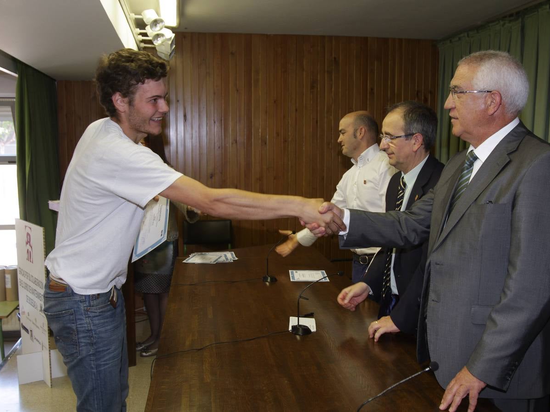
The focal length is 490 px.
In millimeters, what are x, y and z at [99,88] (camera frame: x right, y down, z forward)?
(-659, -441, 1844)

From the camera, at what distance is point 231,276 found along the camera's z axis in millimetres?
2919

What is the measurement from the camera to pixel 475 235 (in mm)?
1419

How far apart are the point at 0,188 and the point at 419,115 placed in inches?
192

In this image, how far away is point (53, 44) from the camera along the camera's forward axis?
359 centimetres

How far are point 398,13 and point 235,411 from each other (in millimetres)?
4103

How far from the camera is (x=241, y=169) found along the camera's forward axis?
5367mm

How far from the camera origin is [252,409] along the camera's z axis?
133 centimetres

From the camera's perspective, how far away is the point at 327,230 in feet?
6.83

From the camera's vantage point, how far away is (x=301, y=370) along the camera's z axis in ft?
5.15

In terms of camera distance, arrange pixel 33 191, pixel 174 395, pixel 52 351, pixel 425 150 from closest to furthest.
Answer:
1. pixel 174 395
2. pixel 425 150
3. pixel 52 351
4. pixel 33 191

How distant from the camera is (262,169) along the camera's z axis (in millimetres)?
5386

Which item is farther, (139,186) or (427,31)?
(427,31)

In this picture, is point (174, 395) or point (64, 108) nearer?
point (174, 395)

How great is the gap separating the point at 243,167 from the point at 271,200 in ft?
11.4

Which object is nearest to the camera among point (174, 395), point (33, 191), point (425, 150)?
point (174, 395)

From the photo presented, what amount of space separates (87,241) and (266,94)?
12.8ft

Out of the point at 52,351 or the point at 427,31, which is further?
the point at 427,31

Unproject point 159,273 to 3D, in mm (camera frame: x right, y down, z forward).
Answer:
(-974, 572, 4148)

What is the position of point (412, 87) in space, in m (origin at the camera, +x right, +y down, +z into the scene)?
(1.56, -1.35, 5.50)

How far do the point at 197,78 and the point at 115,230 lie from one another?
3780mm

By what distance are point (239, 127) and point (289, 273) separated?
8.98 feet

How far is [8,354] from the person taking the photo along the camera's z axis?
14.8 feet
